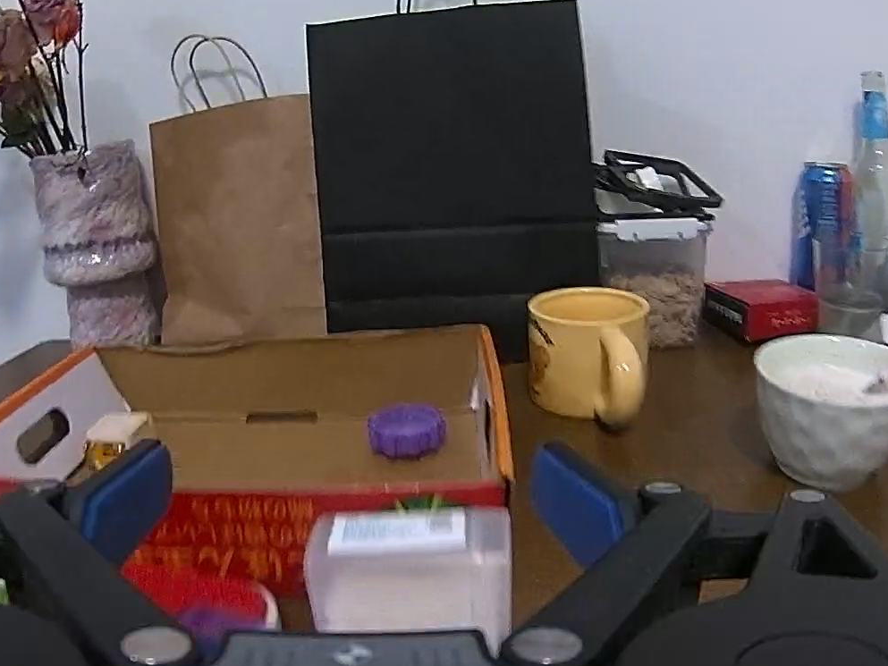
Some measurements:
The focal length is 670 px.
From the camera's view, is the claim 'the yellow mug is not left of the purple round disc' mistaken?
No.

Which way does the yellow mug slide in the picture if it's pulled toward the purple round disc, right or left?
Left.

